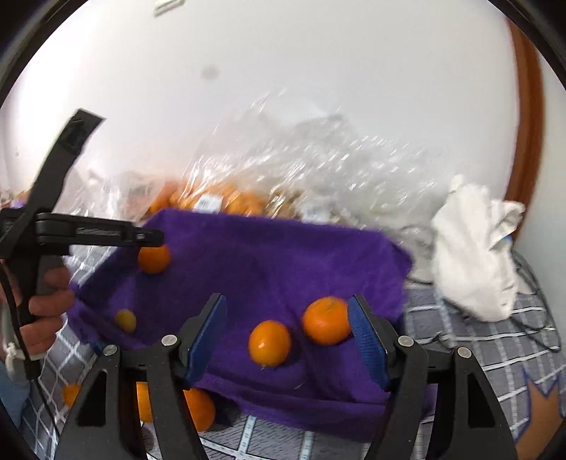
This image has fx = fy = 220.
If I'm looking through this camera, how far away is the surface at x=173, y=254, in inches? The surface at x=173, y=254 sits about 10.4 inches away.
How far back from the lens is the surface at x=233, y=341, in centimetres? It's roughly 17.1 centimetres from the lens.
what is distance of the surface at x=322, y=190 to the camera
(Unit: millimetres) About 320 millimetres.
